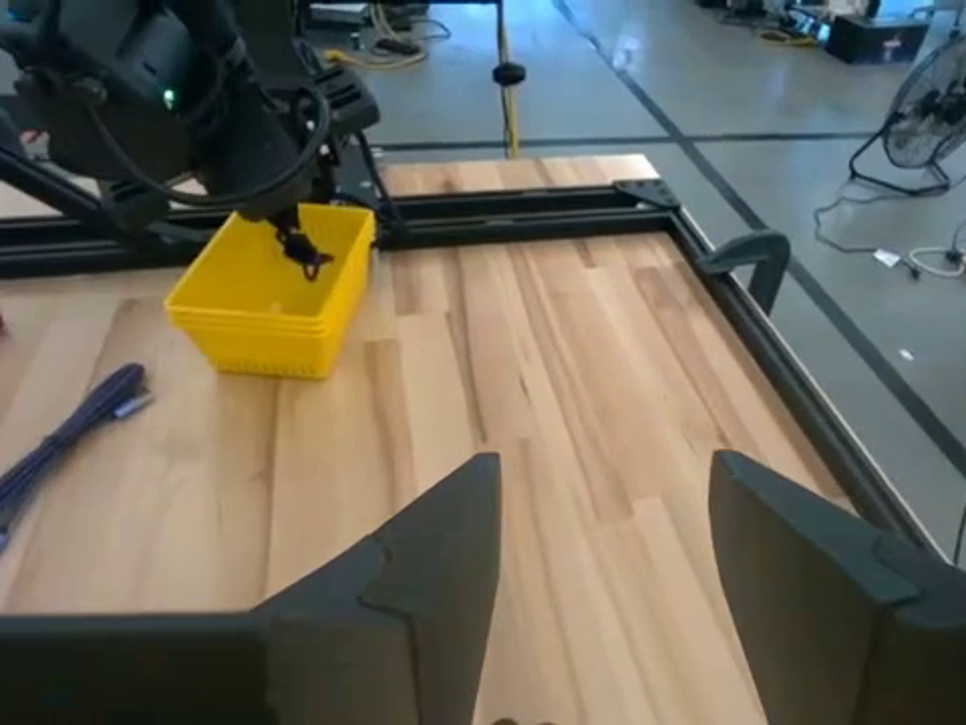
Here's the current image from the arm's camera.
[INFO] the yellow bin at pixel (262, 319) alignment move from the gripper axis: left 0.21 metres / down 0.07 metres
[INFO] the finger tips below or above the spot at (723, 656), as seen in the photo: above
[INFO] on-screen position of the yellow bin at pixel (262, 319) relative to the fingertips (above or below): above
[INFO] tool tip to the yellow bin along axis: 0.33 metres
